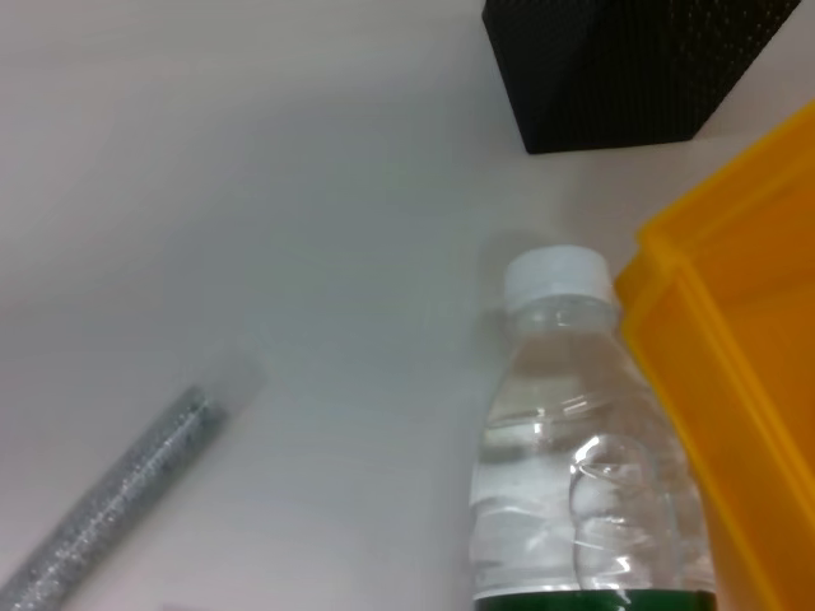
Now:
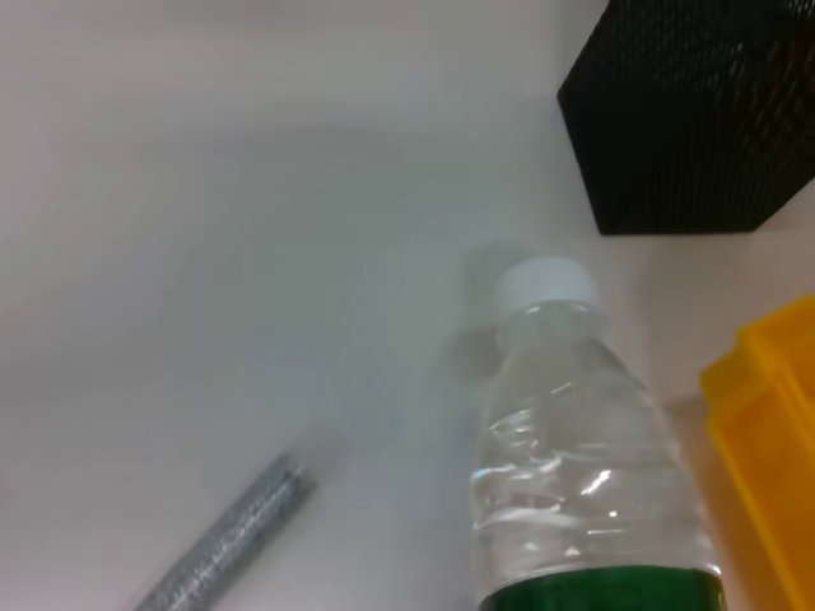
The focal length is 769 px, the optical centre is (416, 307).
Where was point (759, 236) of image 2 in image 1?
[698, 143]
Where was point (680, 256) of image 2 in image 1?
[612, 170]
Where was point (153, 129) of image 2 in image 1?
[57, 74]
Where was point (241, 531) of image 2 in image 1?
[148, 463]
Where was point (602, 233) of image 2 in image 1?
[530, 152]
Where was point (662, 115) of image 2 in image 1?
[569, 19]
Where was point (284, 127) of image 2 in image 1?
[194, 64]
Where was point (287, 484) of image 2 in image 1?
[194, 415]
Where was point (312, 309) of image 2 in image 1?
[225, 245]
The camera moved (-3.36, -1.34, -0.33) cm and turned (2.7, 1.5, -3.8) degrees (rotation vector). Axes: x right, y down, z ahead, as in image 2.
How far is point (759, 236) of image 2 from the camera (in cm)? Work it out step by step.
Same point in image 1: (698, 143)
Lens distortion: small
Without the rotation = (698, 143) rotated by (-2.7, -1.5, 3.8) degrees = (682, 200)
Parallax in x = 682 - 759 = -77 px
Pixels from centre = 682 - 416 = 266 px
Depth = (focal length * move right - pixels from centre * move ahead) / parallax = (769 * (-3.36) - 266 * (-0.33)) / (-77) = (-2583.84 - (-87.78)) / (-77) = -2496.06 / (-77) = 32.4 cm
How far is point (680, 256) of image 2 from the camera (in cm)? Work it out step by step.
Same point in image 1: (612, 170)
Lens distortion: small
Without the rotation = (612, 170) rotated by (-2.7, -1.5, 3.8) degrees = (597, 220)
Parallax in x = 597 - 680 = -83 px
Pixels from centre = 597 - 416 = 181 px
Depth = (focal length * move right - pixels from centre * move ahead) / parallax = (769 * (-3.36) - 181 * (-0.33)) / (-83) = (-2583.84 - (-59.73)) / (-83) = -2524.11 / (-83) = 30.4 cm
